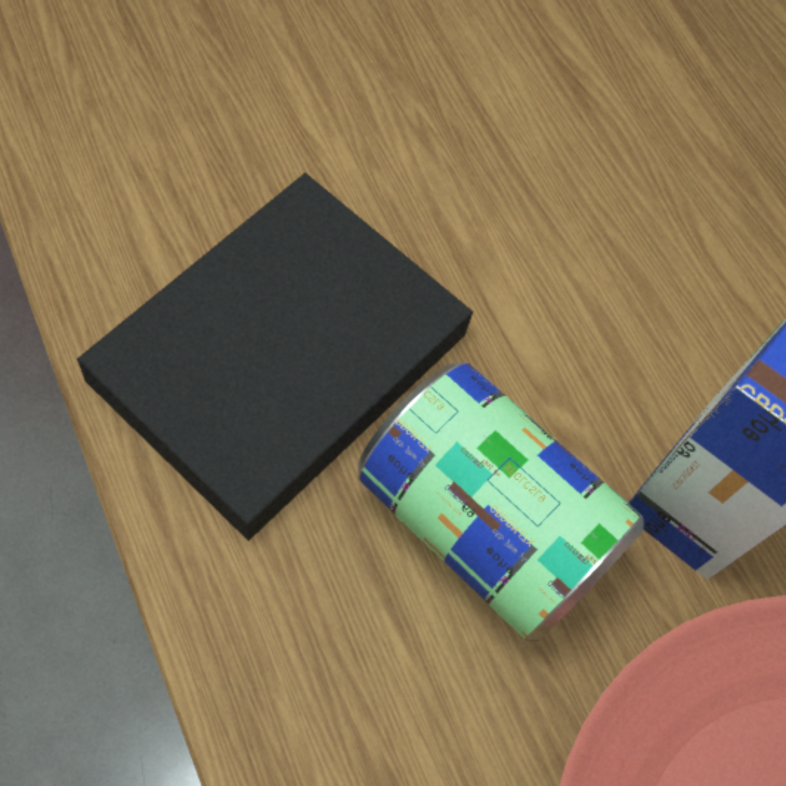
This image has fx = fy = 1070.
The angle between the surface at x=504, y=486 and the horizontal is 13°.
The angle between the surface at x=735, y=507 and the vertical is 0°.
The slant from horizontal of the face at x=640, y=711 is 26°.
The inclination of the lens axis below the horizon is 64°.
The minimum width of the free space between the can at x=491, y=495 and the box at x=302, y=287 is 0.7 inches.
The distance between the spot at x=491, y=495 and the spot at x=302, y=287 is 6.0 inches.
